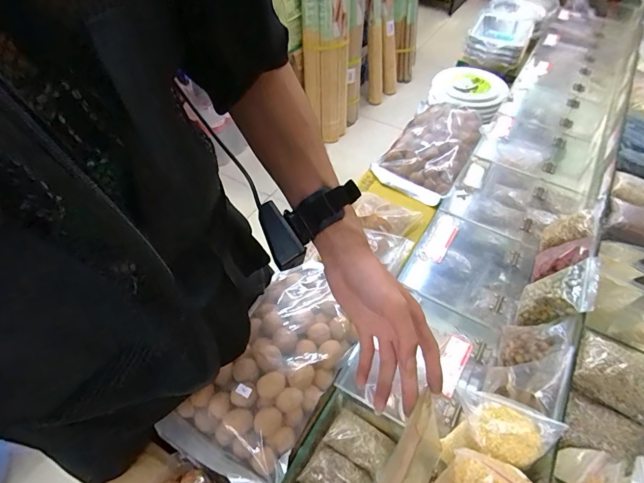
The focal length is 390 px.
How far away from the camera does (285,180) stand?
40.9cm

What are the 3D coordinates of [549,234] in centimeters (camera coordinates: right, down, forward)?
(40.1, -1.2, 66.8)

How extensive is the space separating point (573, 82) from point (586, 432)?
0.962 metres

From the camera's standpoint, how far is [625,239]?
0.581 m

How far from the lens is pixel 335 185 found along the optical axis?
1.322 ft

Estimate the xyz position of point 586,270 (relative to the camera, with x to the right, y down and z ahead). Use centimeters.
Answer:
(37.0, 4.1, 52.5)

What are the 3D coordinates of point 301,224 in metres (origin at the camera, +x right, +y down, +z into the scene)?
(-0.020, -0.017, 0.403)

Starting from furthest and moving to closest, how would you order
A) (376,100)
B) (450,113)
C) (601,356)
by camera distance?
(376,100), (450,113), (601,356)

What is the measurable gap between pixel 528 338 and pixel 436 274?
0.760 feet

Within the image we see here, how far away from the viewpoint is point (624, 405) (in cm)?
44.1

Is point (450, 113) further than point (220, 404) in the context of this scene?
Yes

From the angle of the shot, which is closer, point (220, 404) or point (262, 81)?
point (262, 81)

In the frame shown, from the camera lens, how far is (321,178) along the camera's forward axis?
0.395 metres

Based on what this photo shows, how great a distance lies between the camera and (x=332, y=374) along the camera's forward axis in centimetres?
56.0

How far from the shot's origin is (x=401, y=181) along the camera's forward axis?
33.57 inches

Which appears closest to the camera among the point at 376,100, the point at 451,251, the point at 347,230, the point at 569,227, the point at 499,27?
the point at 347,230

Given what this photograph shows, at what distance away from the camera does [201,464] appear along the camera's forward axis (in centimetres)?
48.7

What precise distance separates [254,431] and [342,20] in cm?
155.9

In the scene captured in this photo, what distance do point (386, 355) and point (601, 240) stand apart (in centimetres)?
41.7

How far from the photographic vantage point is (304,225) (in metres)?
0.402

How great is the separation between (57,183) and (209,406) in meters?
0.344

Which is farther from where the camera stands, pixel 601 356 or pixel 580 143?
pixel 580 143
